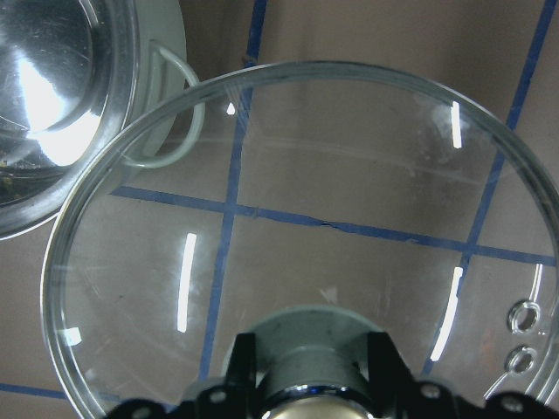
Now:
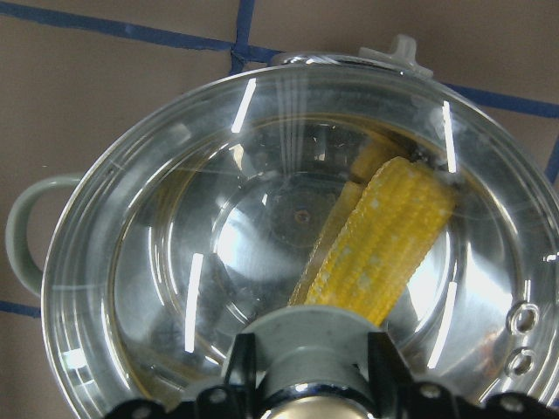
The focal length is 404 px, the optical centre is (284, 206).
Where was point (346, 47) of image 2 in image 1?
out of view
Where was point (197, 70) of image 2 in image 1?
out of view
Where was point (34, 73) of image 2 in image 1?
out of view
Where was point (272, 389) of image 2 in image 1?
moved
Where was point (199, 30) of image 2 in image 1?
out of view
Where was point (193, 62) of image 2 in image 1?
out of view
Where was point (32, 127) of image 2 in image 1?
out of view
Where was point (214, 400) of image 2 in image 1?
on the gripper
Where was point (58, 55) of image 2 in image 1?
out of view
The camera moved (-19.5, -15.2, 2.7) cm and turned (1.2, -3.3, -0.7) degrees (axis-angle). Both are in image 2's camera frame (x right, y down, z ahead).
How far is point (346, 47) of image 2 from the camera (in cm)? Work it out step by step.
In image 1: out of view, so can't triangulate
Depth by eye ≈ 27.9 cm
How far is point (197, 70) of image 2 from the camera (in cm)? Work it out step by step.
In image 1: out of view, so can't triangulate
Depth by eye ≈ 28.6 cm
